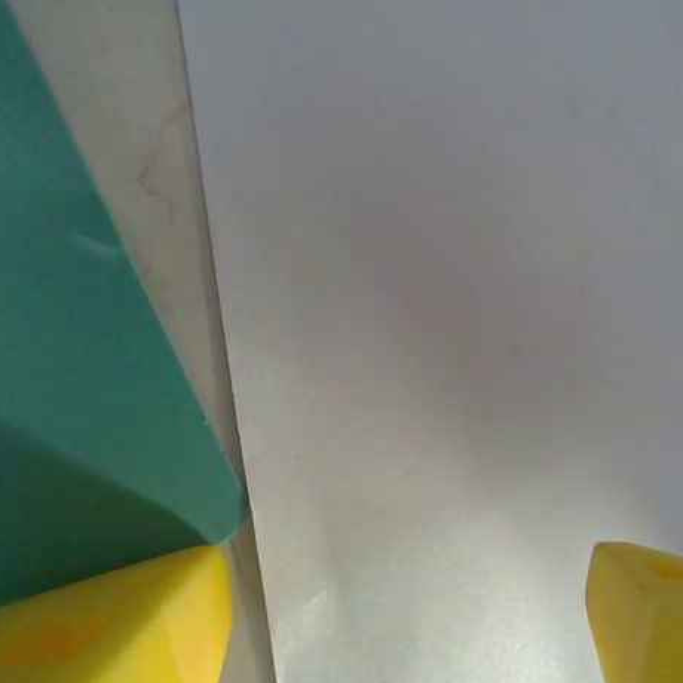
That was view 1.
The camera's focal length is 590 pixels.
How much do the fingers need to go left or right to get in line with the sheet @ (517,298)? Right: 2.0 cm
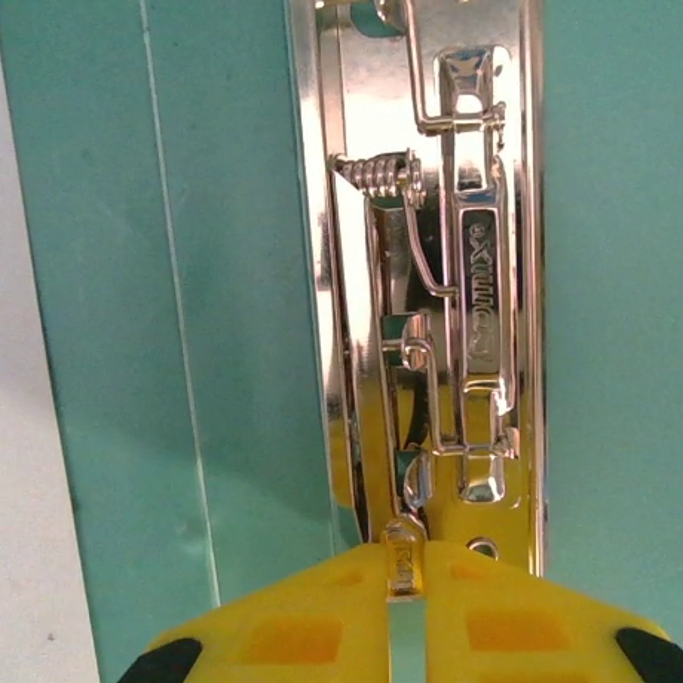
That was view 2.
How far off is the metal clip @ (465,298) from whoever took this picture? 8.6 cm
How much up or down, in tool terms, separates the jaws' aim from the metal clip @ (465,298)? Up: 4.2 cm
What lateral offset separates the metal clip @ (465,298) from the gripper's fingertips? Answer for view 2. Right: 0.8 cm
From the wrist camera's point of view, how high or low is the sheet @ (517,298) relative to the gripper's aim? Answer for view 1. Up: 3.5 cm
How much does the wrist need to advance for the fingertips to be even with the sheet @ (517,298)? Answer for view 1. 3.2 cm
